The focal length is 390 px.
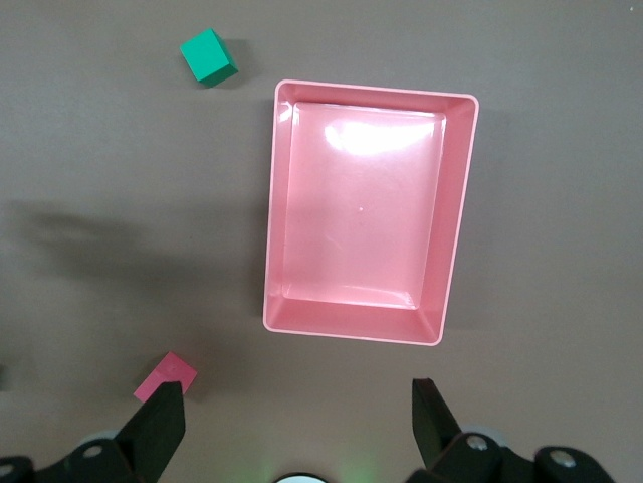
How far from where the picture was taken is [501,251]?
0.589 m

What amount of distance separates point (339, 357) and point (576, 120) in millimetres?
500

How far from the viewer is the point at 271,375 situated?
65.6cm

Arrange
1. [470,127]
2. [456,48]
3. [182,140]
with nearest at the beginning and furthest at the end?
[470,127]
[456,48]
[182,140]

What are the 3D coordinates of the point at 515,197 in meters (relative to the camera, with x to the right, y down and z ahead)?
(0.283, -0.067, 0.570)

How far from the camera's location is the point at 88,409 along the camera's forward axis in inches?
27.06

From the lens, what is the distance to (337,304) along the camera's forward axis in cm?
61.4

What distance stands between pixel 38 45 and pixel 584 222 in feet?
2.739

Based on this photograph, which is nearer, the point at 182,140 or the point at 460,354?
the point at 182,140

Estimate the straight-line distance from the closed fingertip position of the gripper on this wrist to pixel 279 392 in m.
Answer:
0.540

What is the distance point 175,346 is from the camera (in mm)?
651

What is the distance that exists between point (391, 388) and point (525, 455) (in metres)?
0.269

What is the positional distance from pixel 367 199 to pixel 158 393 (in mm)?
477

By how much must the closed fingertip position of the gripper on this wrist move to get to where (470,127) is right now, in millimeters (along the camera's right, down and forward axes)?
(187, -198, 300)

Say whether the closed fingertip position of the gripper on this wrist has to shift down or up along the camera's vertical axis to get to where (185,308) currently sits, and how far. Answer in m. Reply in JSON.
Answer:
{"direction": "down", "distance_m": 0.047}

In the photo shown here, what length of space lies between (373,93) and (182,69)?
0.281m

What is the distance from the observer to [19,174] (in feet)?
1.951

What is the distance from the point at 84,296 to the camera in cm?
63.7

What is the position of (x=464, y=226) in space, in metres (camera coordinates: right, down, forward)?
(0.212, -0.024, 0.584)

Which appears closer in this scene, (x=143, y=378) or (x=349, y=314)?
(x=349, y=314)

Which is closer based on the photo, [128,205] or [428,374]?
[128,205]

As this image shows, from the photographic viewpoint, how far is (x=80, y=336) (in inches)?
25.78

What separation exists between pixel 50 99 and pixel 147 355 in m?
0.426

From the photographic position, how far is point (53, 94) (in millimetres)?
566

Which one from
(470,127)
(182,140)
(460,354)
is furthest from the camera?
(460,354)

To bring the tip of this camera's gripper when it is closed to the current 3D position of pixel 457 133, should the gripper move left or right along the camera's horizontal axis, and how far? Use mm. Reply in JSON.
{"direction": "right", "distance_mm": 185}

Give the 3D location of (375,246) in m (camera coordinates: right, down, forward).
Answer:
(0.079, 0.004, 0.596)
